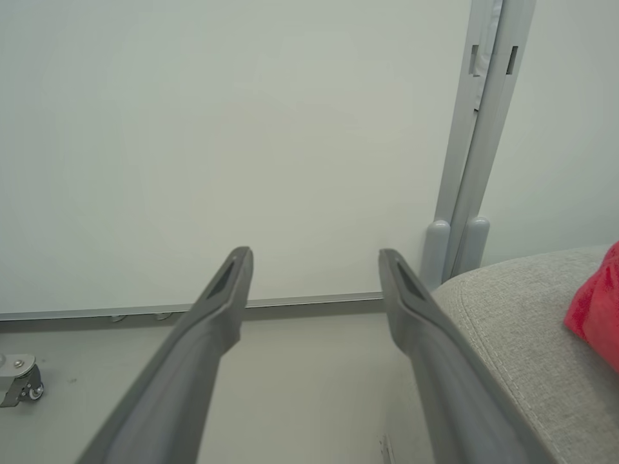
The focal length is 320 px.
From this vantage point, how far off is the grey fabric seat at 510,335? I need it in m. The camera is 0.215 m from the grey fabric seat at 510,335.
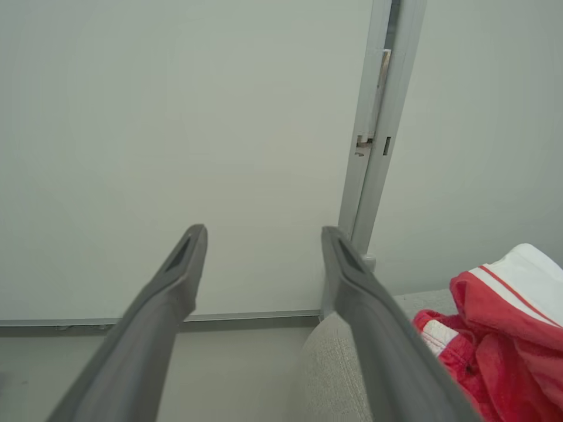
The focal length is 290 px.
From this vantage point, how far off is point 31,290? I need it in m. The camera is 0.523 m from point 31,290.
